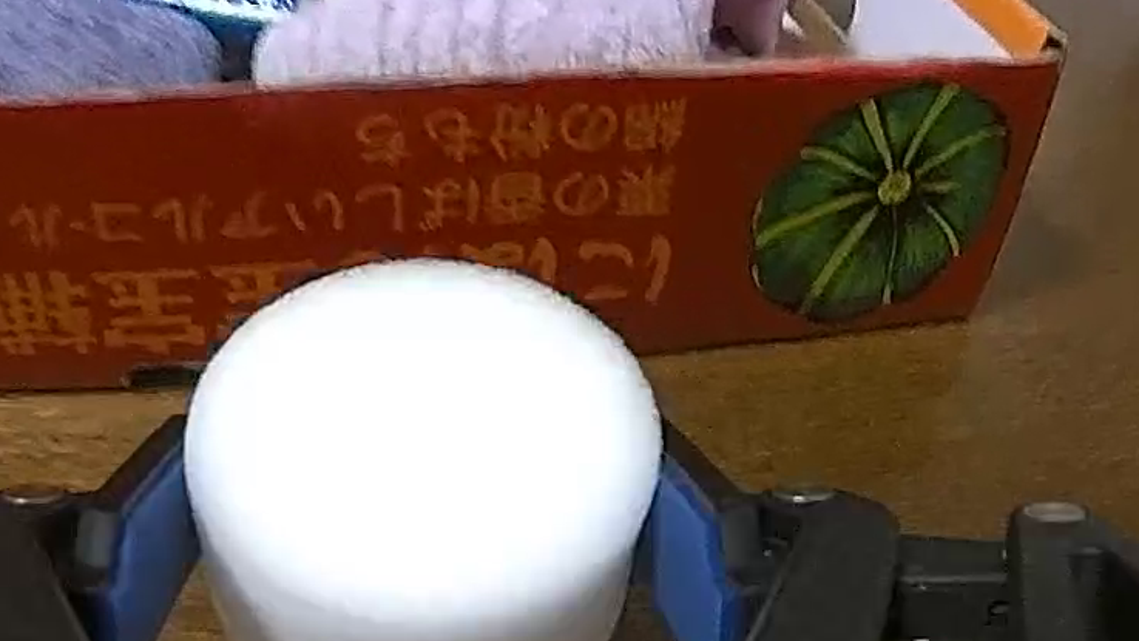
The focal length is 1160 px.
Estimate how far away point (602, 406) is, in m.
0.129
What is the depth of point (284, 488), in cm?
11.9
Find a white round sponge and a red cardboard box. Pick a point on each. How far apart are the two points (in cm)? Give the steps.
White round sponge: pixel (425, 456), depth ≈ 12.2 cm
Red cardboard box: pixel (835, 184), depth ≈ 22.0 cm
Difference across the image ≈ 8.6 cm
Depth difference = 22.0 - 12.2 = 9.8 cm
Distance = √(difference across the image² + depth difference²) = √(8.6² + 9.8²) = 13.0 cm
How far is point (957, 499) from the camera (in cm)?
20.6
